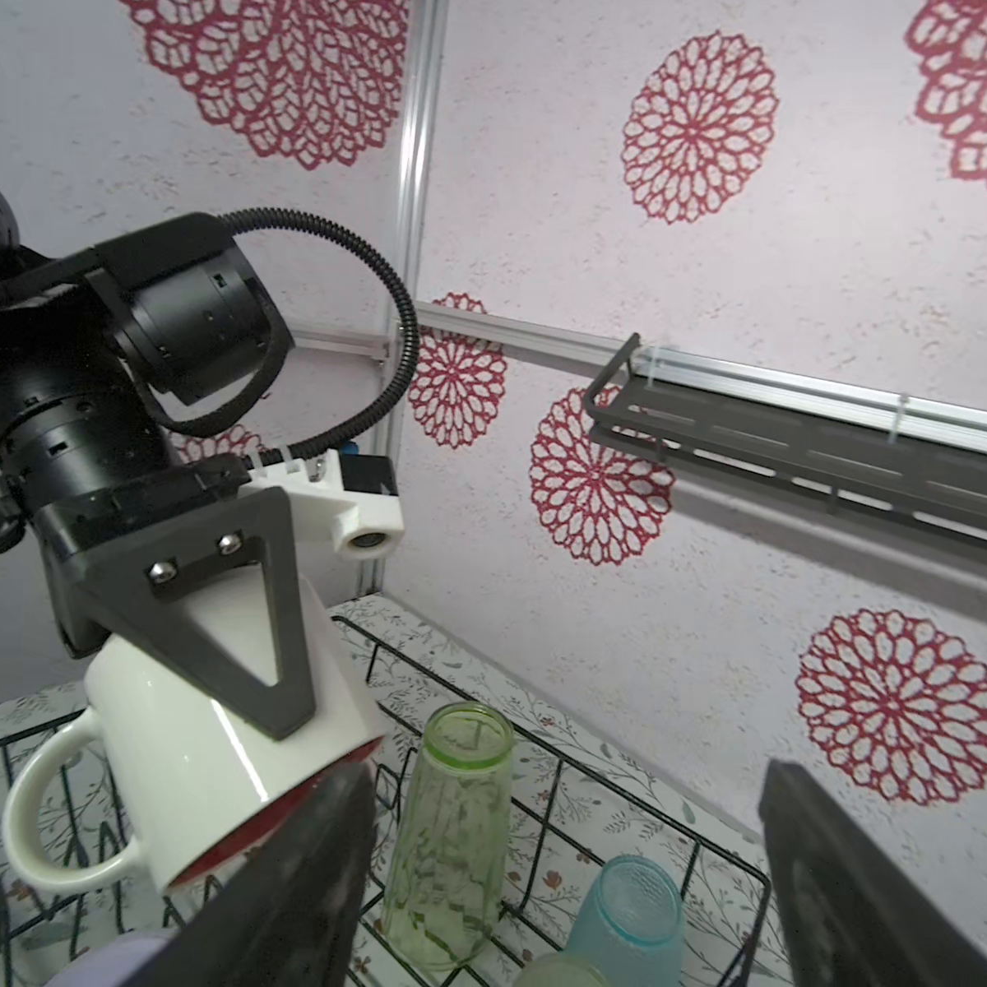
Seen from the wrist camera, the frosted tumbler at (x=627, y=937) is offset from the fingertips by 35 mm to the right.
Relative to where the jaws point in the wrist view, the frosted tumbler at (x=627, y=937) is 263 mm down.
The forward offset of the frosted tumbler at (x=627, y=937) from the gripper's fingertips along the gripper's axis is 104 mm.
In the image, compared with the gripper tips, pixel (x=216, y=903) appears lower.
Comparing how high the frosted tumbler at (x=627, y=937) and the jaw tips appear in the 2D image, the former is lower.
